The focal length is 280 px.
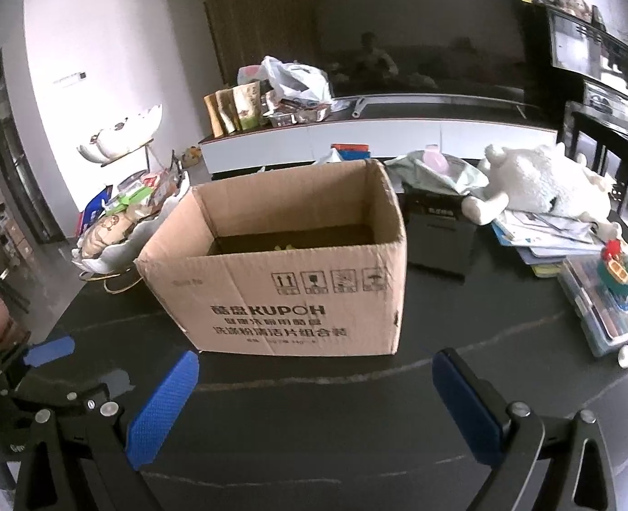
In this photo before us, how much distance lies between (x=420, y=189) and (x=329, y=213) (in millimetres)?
166

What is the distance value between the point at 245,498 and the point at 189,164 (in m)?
2.893

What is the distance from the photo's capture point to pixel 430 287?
32.9 centimetres

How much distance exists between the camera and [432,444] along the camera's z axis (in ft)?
0.615

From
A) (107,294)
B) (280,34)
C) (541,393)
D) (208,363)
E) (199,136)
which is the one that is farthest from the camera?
(199,136)

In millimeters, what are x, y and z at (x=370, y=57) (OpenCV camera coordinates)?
(297, -1061, 1195)

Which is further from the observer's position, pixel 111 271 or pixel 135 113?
pixel 135 113

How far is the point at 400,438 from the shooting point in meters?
0.199

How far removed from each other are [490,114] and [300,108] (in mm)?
997

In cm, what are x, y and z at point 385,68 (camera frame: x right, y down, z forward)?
(37.8, -100.6, 121.9)

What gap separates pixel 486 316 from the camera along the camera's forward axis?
0.904 feet

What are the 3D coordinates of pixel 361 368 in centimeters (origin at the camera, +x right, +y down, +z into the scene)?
(4.8, 11.5, 26.4)

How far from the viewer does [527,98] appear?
3.421 feet

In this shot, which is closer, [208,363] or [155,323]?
[208,363]

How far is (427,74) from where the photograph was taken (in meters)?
1.179

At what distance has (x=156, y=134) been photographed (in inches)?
90.66

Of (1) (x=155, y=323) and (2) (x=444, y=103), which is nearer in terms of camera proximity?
(1) (x=155, y=323)

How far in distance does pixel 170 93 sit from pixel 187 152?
28.72 inches

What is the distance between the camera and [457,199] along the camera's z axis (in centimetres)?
37.7

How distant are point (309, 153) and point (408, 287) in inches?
46.21

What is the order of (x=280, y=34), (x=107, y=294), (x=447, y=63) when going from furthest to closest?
1. (x=280, y=34)
2. (x=447, y=63)
3. (x=107, y=294)

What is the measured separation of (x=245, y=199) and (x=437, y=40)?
1.480m

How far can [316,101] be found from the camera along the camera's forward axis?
4.245ft
